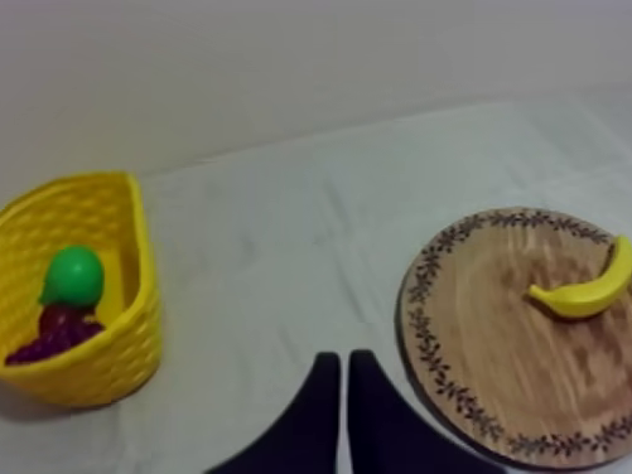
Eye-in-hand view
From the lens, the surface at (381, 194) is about 59 cm away.
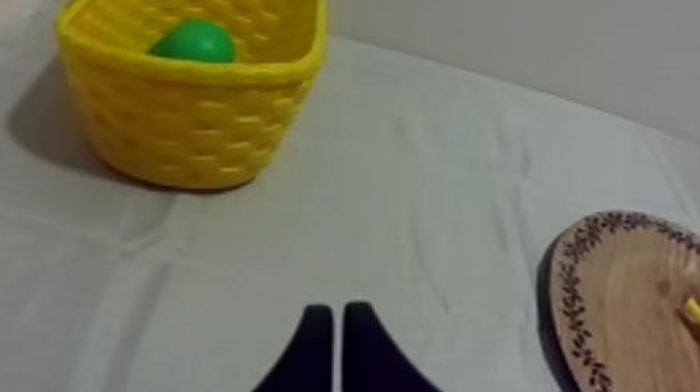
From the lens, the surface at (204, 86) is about 32 cm away.
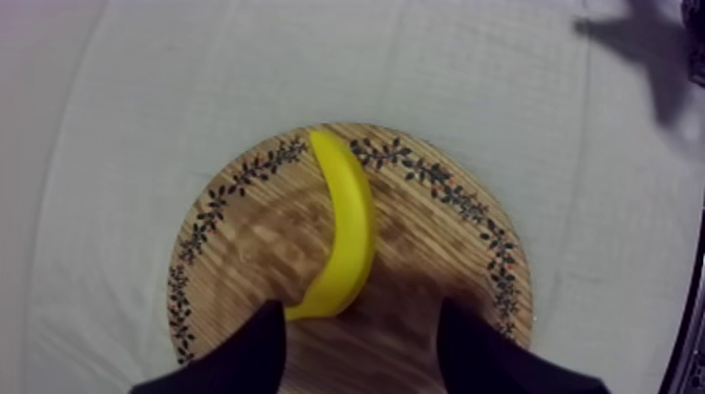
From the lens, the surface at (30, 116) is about 41 cm away.
